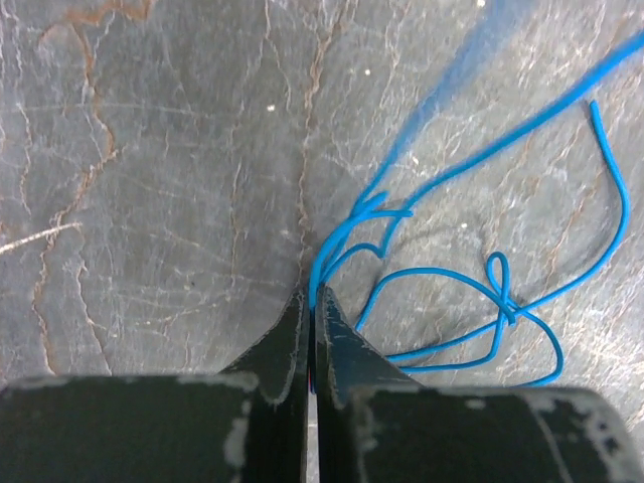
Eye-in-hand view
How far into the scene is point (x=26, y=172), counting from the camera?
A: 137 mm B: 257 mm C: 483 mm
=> A
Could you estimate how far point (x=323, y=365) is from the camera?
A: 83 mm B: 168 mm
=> A
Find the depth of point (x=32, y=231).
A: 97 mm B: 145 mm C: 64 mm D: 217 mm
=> B
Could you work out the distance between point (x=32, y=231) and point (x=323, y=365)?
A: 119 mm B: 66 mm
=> A
